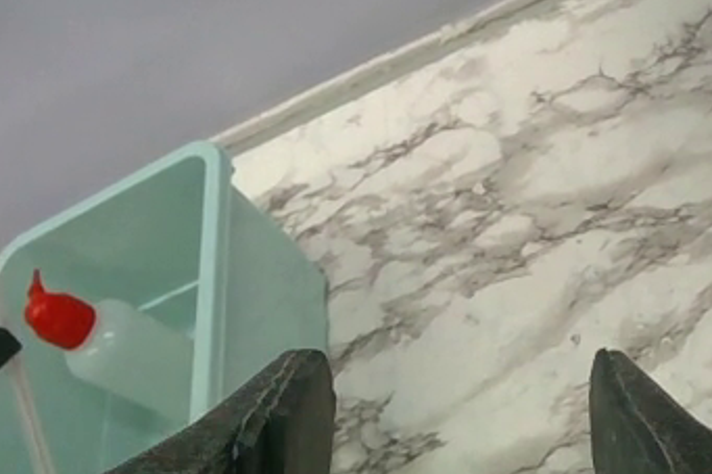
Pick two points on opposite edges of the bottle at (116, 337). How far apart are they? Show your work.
Actual size ≈ 6.0 cm
Edge pixels: (93, 385), (132, 307)
Size in pixels = sqrt((132 - 93)^2 + (385 - 307)^2) = 87 px
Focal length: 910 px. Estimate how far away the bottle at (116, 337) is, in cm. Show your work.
Distance = focal length * actual size / size in pixels = 910 * 6.0 / 87 = 62.8 cm
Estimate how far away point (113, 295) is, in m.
0.680
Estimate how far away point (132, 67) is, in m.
0.767
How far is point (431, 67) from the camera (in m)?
0.738
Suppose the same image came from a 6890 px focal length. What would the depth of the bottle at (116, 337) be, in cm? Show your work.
Distance = focal length * actual size / size in pixels = 6890 * 6.0 / 87 = 475.2 cm
